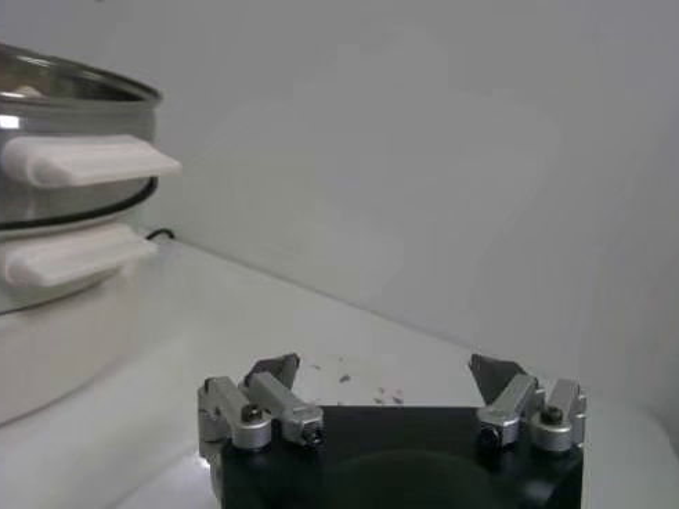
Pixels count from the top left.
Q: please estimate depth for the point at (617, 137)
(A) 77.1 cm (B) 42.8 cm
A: (B) 42.8 cm
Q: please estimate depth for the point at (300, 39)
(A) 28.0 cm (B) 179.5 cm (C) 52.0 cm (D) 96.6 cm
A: (C) 52.0 cm
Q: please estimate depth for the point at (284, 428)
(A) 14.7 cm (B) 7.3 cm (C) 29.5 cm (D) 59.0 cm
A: (A) 14.7 cm
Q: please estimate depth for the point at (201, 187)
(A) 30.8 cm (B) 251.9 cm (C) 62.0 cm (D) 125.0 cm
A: (C) 62.0 cm
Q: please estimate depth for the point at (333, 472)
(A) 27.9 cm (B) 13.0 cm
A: (B) 13.0 cm
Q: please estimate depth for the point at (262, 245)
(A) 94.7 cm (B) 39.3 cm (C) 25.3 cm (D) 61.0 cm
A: (D) 61.0 cm
